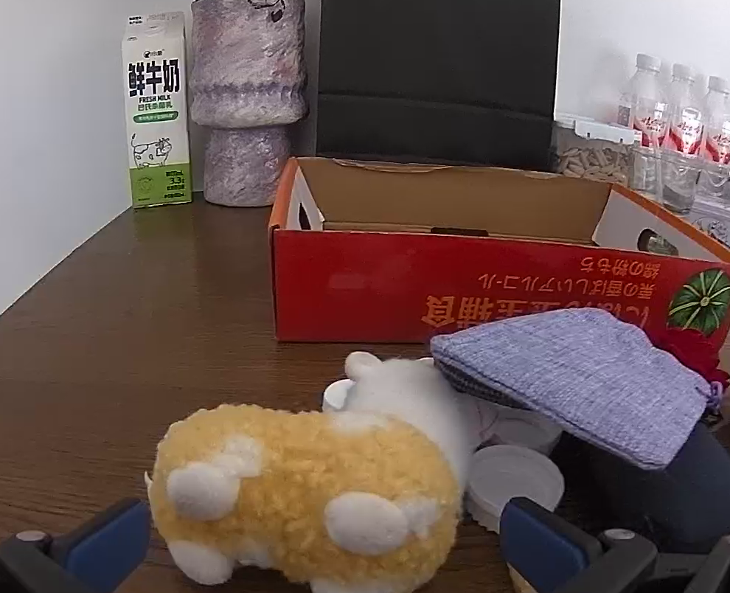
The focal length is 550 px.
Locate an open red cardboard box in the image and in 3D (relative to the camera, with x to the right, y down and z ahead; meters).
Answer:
(479, 286), at (0.066, -0.007, 0.314)

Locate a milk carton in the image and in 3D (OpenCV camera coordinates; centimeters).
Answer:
(154,116), at (-23.3, -21.1, 57.2)

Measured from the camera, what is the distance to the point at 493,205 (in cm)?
49.9

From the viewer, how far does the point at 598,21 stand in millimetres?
613

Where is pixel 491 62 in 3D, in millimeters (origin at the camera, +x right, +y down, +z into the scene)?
(135, -250, 538)

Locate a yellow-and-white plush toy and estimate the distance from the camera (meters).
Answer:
(307, 498), 0.146 meters

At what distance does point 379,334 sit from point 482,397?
0.394 feet

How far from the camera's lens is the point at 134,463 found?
0.731 feet

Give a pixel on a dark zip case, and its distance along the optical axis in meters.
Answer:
[691,493], 0.182 meters

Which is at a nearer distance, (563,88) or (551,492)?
(551,492)

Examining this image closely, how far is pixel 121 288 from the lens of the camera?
1.305 ft

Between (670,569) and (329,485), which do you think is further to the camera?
(329,485)

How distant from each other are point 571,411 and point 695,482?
3.17 inches

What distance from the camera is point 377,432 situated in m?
0.161

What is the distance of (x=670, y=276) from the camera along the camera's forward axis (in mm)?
318

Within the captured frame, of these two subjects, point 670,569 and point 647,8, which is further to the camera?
point 647,8

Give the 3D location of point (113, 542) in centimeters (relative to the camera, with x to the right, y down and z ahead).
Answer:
(-5.5, 5.3, 10.3)

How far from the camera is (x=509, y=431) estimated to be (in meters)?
0.229

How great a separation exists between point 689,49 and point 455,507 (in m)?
0.754

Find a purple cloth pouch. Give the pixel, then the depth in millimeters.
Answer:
[574, 380], 187 millimeters

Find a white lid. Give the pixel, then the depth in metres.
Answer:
(515, 481), 0.204 metres

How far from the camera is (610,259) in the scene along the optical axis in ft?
1.017

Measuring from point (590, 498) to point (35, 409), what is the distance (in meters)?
0.280
